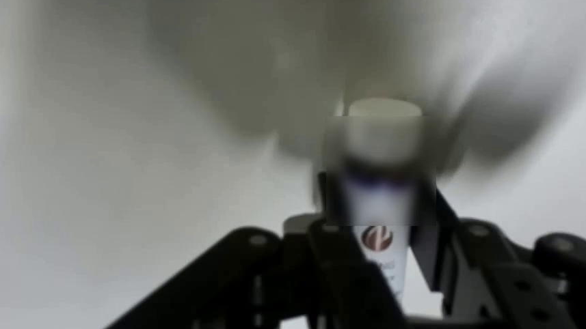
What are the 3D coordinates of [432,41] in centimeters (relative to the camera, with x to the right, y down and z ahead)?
(4.1, -3.6, 14.7)

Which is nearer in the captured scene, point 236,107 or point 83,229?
point 236,107

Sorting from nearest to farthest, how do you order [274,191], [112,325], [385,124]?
[112,325]
[385,124]
[274,191]

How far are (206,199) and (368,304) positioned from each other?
9.5 cm

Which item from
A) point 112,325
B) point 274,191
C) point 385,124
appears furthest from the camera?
point 274,191

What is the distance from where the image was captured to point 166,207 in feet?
0.58

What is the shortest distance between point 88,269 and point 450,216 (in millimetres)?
135

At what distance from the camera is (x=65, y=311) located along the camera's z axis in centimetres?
20.3

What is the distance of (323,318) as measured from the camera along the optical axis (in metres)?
0.10

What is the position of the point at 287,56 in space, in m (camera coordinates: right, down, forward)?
(-0.002, -0.033, 0.152)

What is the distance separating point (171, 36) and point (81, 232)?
84mm

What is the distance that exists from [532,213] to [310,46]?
0.308ft

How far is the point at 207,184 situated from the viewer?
173 mm

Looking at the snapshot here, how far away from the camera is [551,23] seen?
0.468 ft

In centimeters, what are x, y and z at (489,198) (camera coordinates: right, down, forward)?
(6.6, 1.1, 16.9)

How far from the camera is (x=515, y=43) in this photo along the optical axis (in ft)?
0.48

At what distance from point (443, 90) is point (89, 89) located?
0.366ft

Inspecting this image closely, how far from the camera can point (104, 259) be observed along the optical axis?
7.48 inches

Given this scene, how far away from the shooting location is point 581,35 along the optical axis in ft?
0.47

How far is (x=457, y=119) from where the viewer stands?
15.7cm

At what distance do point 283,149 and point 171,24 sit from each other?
0.05m

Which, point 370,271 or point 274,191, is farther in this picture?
point 274,191

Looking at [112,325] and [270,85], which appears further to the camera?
[270,85]
